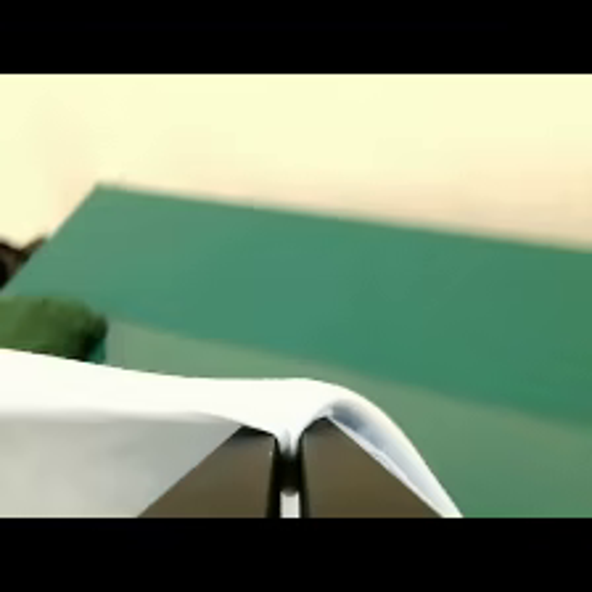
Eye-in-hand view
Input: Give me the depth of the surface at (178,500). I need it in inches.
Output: 4.3 in
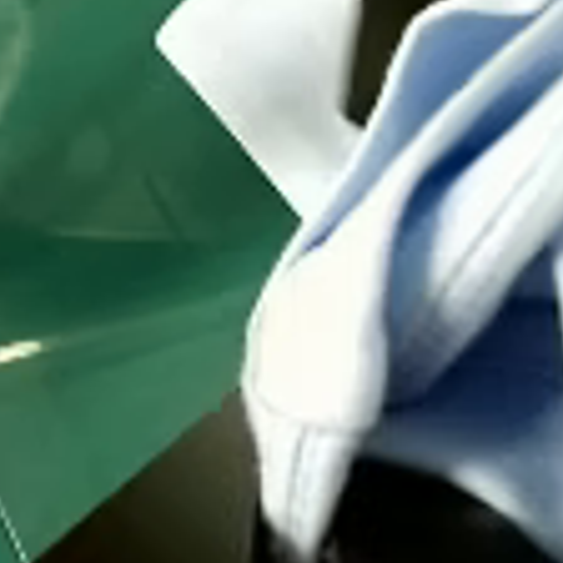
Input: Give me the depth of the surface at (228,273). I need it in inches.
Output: 20.3 in
